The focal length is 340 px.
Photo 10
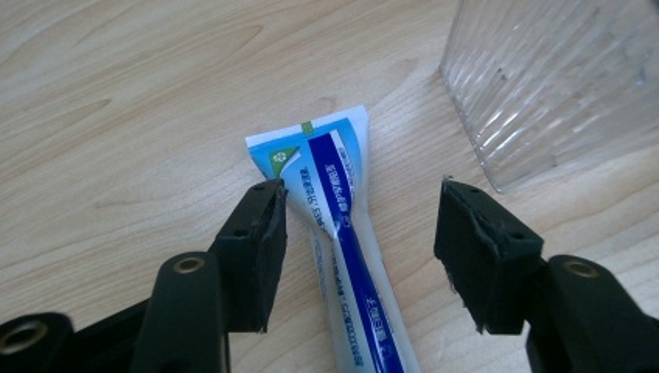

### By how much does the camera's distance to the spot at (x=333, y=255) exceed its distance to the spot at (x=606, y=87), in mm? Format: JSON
{"value_mm": 43}

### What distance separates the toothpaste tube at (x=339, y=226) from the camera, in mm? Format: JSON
{"value_mm": 128}

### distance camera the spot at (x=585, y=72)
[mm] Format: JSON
{"value_mm": 89}

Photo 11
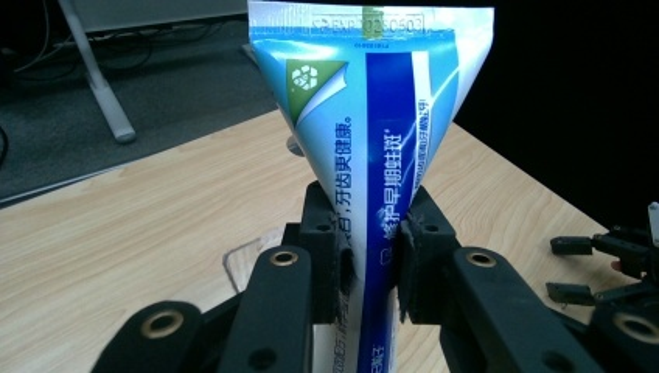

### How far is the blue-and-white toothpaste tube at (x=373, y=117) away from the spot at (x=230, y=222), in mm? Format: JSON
{"value_mm": 327}

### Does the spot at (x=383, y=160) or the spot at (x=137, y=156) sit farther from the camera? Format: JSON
{"value": "spot at (x=137, y=156)"}

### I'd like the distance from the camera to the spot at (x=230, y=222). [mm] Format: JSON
{"value_mm": 378}

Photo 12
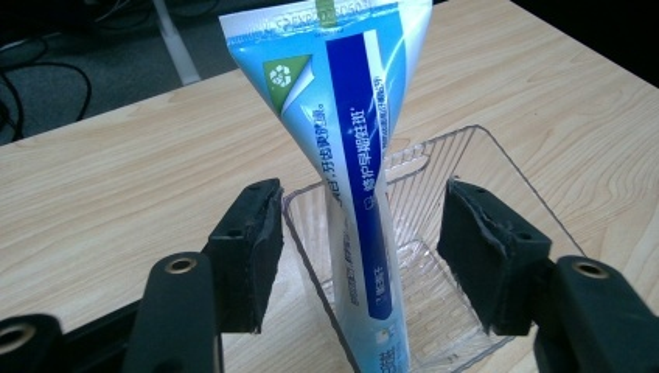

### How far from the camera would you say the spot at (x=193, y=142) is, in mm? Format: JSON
{"value_mm": 307}

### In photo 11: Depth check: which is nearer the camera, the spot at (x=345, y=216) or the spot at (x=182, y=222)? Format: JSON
{"value": "spot at (x=345, y=216)"}

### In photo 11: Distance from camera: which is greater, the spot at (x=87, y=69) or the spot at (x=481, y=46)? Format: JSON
{"value": "spot at (x=87, y=69)"}

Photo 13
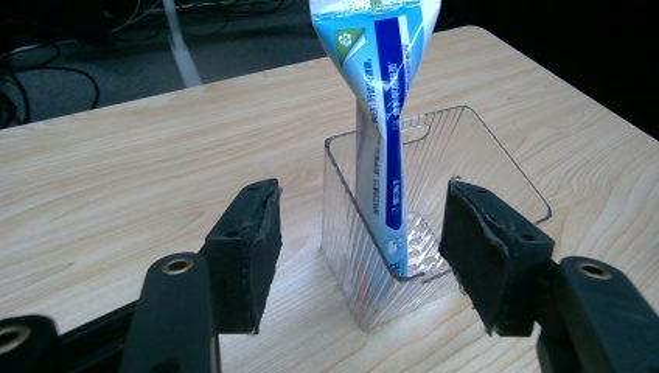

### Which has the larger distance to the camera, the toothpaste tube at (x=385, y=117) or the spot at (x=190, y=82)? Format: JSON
{"value": "spot at (x=190, y=82)"}

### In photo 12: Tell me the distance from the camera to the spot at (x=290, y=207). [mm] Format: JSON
{"value_mm": 140}

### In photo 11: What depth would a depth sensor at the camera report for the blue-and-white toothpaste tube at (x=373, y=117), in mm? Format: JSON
{"value_mm": 80}

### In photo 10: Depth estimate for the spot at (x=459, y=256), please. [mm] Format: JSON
{"value_mm": 90}

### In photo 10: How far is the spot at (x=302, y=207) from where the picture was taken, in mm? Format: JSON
{"value_mm": 138}

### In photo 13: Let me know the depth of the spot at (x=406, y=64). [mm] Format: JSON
{"value_mm": 152}

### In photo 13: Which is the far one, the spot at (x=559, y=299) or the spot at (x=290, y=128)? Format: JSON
{"value": "spot at (x=290, y=128)"}

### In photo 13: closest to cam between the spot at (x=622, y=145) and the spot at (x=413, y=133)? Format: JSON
{"value": "spot at (x=413, y=133)"}

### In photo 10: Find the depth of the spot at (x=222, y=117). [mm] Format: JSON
{"value_mm": 187}

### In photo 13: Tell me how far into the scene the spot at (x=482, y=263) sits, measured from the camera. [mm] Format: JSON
{"value_mm": 79}

